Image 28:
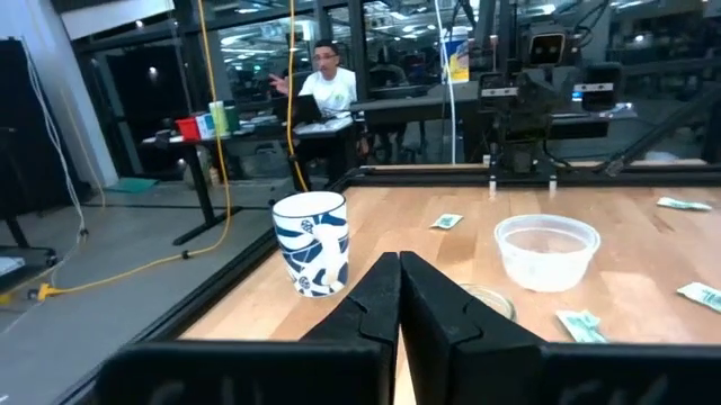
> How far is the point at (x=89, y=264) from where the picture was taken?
2.54 m.
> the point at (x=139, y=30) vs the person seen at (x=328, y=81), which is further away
The point at (x=139, y=30).
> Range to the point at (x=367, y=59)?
1.13 m.
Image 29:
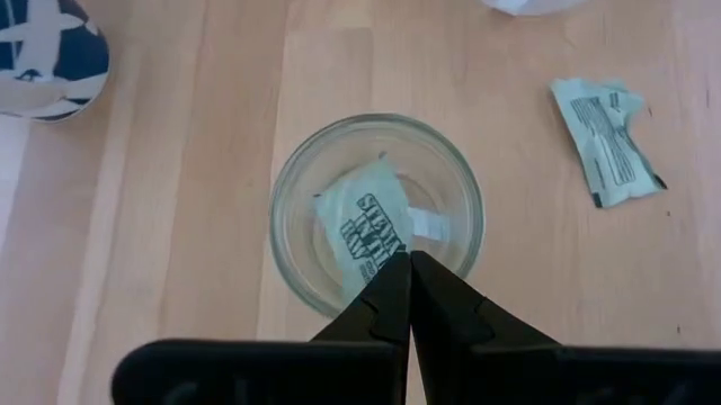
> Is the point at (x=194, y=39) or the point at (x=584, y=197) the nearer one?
The point at (x=584, y=197).
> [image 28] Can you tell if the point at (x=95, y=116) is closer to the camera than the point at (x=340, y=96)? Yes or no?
No.
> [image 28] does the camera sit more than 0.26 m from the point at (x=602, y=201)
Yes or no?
Yes.
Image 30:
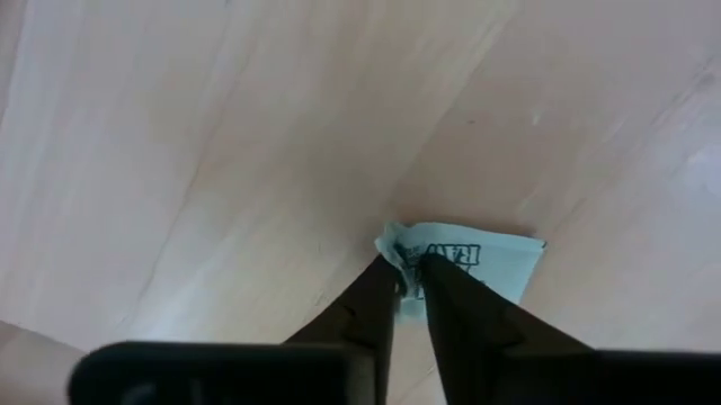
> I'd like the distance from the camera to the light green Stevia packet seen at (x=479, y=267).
0.10 m.
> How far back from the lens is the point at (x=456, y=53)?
0.09 m.
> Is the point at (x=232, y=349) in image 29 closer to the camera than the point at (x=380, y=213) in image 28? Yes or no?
Yes.
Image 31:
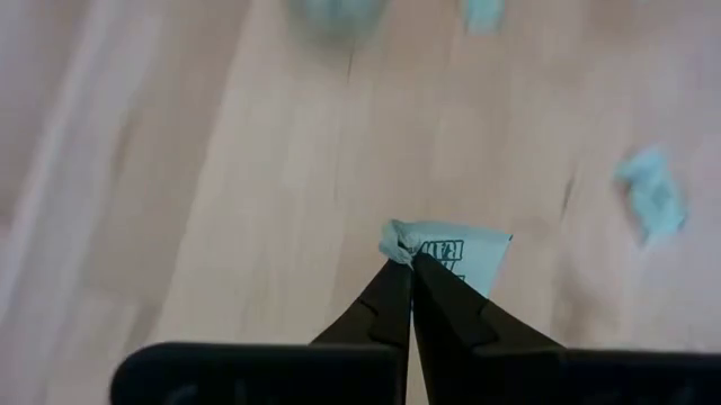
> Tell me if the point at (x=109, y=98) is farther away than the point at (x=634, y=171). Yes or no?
No.
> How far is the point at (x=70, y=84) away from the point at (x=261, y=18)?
0.12 m.
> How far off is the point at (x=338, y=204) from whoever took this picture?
0.23 m.
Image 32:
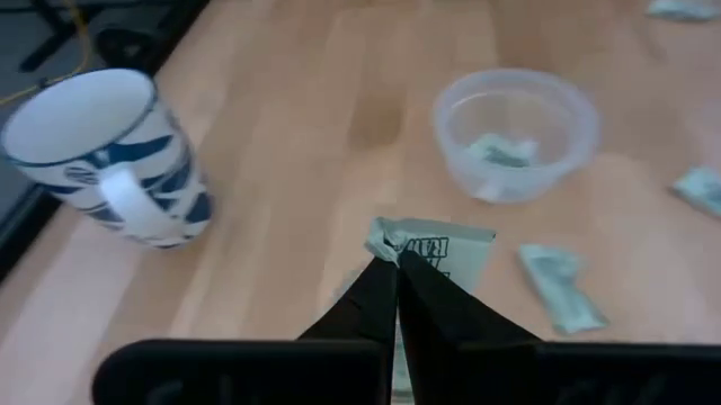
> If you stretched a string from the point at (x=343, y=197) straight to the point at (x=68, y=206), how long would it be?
0.23 m.
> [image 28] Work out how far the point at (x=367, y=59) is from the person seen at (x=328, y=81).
1.28 m.
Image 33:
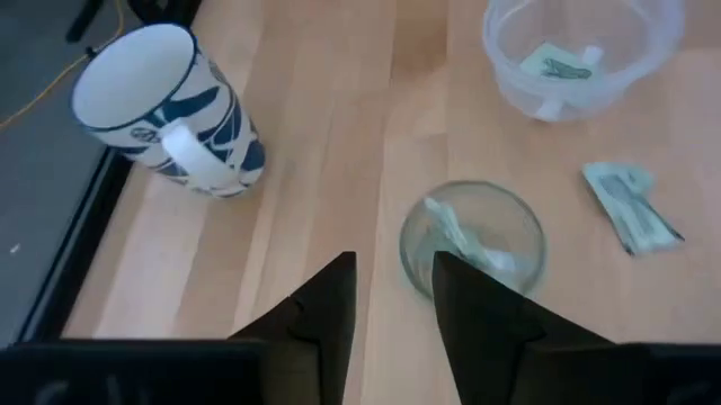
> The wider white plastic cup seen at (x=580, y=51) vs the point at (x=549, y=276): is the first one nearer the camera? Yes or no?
No.
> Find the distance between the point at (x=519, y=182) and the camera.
0.24 m.
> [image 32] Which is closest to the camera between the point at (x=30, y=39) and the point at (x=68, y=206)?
The point at (x=68, y=206).
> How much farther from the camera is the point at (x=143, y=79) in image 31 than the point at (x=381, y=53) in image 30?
0.14 m.
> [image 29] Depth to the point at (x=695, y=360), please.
0.03 m.
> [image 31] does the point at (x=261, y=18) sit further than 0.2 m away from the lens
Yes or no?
Yes.
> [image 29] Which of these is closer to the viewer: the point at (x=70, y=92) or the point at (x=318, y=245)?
The point at (x=318, y=245).
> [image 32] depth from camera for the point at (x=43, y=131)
0.20 m.
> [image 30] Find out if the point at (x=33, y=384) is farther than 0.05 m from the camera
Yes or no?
Yes.
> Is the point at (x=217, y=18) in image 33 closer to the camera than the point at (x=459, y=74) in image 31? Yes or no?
No.
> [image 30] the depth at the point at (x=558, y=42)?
0.09 m.
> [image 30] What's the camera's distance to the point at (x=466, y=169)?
0.10 m.
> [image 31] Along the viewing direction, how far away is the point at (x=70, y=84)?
0.22 m.
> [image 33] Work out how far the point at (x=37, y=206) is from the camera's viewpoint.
1.51 m.
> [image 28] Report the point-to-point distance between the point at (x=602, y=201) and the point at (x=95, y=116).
4.78 m.
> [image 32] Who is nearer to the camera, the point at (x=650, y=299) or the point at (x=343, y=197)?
The point at (x=650, y=299).
